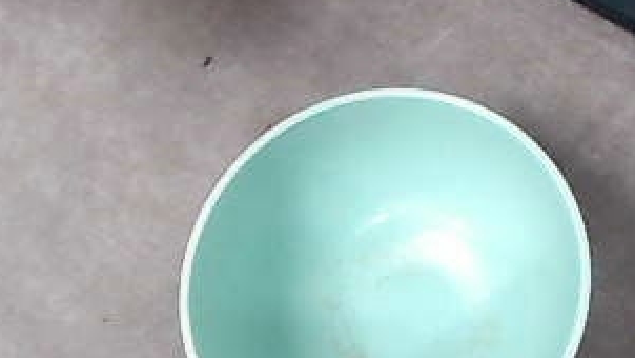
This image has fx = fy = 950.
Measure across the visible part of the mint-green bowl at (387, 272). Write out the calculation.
Real size ≈ 11.9 cm
Edge pixels: (190, 241), (582, 331)
Size in the image = √((582 - 190)² + (331 - 241)²) = 402 px
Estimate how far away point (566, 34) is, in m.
0.340
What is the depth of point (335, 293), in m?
0.330
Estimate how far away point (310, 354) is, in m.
0.321
